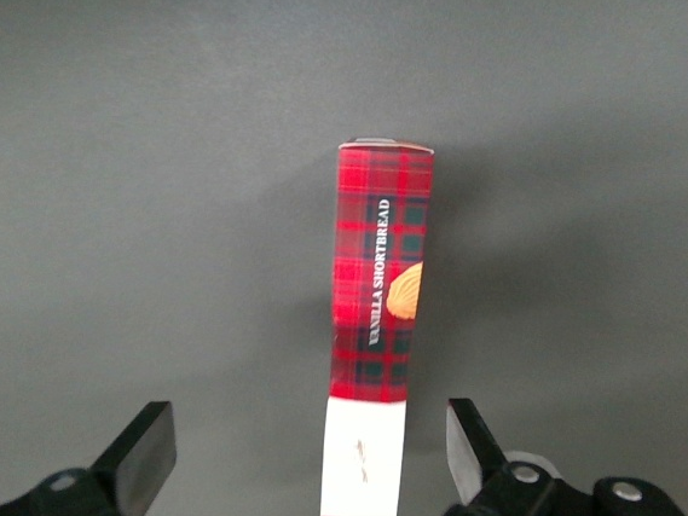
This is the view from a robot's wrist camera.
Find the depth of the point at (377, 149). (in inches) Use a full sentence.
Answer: The point at (377, 149) appears at a camera distance of 7.9 inches.
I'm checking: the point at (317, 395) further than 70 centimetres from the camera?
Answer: no
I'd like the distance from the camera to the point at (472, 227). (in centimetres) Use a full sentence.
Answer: The point at (472, 227) is at a depth of 30.7 centimetres.
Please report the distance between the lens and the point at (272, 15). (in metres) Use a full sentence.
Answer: The depth of the point at (272, 15) is 0.279 metres.
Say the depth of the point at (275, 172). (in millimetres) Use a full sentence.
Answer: The point at (275, 172) lies at roughly 304 millimetres from the camera.
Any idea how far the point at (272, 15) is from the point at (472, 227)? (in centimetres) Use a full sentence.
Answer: Measured point to point, the point at (272, 15) and the point at (472, 227) are 18.1 centimetres apart.
